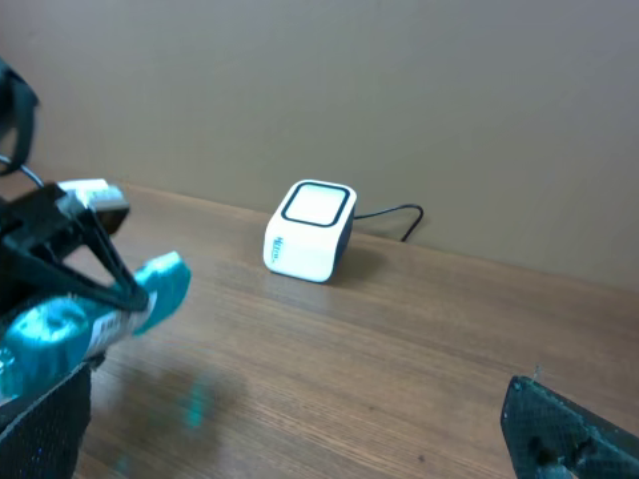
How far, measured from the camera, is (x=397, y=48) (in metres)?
0.549

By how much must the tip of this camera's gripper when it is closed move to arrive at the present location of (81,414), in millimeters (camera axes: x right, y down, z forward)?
(-46, 4, -4)

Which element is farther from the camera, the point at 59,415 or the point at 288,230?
the point at 288,230

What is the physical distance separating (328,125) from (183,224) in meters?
0.259

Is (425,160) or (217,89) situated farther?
(217,89)

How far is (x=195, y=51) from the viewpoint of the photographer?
0.650 meters

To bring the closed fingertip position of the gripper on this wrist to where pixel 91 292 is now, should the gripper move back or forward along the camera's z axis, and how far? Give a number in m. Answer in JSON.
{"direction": "forward", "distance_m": 0.156}

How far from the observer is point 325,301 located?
0.481m

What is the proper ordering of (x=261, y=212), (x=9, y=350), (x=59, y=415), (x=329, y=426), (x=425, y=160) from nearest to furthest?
(x=59, y=415) < (x=9, y=350) < (x=329, y=426) < (x=425, y=160) < (x=261, y=212)

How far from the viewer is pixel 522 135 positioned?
537 mm

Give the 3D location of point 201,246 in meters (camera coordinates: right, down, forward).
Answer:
(-0.161, 0.010, 0.579)

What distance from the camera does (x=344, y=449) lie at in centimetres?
30.6

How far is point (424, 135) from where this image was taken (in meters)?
0.578

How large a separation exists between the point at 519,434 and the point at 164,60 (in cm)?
72.9

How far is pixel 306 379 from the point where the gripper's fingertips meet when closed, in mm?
285

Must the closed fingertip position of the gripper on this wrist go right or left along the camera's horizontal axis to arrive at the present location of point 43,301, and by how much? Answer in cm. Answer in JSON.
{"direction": "left", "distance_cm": 15.8}

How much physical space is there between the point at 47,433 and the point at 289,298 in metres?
0.402

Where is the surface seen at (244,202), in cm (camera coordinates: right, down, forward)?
(-12.7, -6.2, 72.0)

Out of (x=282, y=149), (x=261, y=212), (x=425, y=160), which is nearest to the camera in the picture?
(x=425, y=160)

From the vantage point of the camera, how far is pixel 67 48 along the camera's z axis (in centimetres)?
73.4

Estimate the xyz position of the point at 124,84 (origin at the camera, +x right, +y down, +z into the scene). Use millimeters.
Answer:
(-335, -266, 719)

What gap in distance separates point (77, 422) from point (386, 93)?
1.824 ft

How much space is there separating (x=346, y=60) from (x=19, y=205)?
1.478ft

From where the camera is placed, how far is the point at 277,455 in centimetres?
29.7

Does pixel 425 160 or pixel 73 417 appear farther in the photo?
pixel 425 160

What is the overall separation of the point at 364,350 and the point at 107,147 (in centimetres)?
64.0

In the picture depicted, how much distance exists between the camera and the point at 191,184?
746mm
